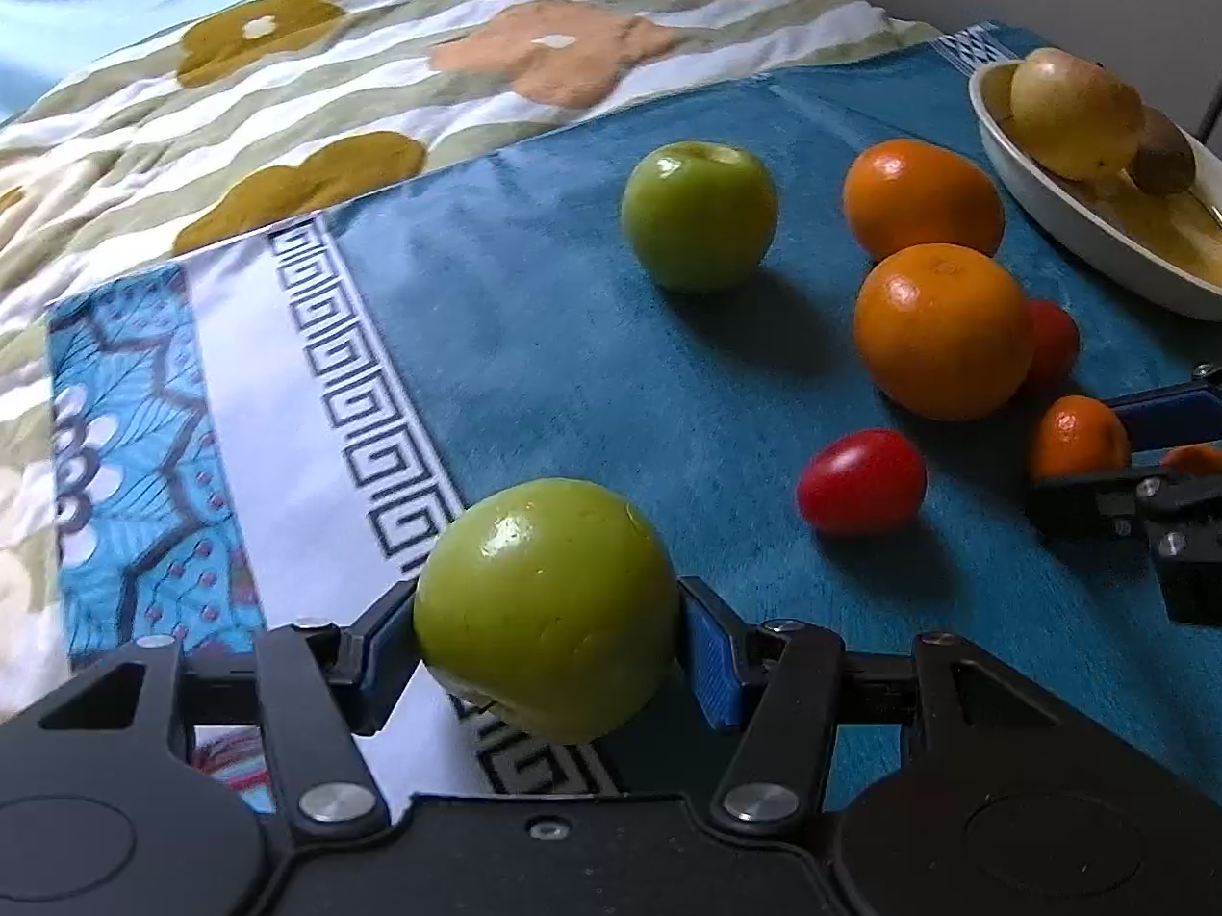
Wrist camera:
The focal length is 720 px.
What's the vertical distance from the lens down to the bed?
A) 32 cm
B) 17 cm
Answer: B
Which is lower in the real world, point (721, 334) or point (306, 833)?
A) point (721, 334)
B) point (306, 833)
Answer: A
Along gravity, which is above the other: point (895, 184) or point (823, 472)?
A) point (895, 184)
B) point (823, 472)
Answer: A
